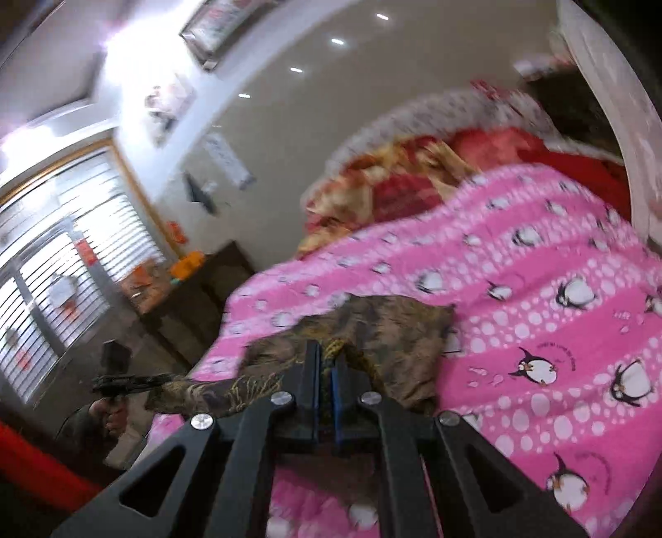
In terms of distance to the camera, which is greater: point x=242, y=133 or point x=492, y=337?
point x=242, y=133
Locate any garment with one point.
x=393, y=327
